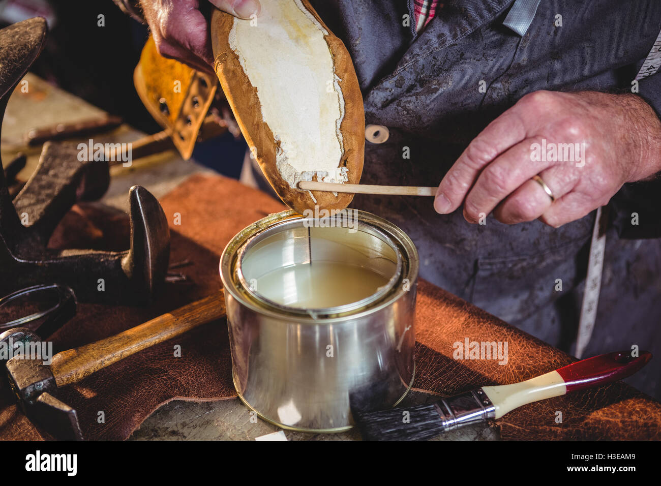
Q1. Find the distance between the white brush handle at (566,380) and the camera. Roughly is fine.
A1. about 19 in

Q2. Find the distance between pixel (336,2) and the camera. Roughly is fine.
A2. about 23 in

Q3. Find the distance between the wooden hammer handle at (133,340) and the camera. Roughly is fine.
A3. about 21 in

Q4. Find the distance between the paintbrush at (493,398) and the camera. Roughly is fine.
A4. about 18 in

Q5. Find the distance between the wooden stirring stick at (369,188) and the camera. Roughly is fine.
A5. about 20 in

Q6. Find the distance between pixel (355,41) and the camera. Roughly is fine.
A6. about 23 in

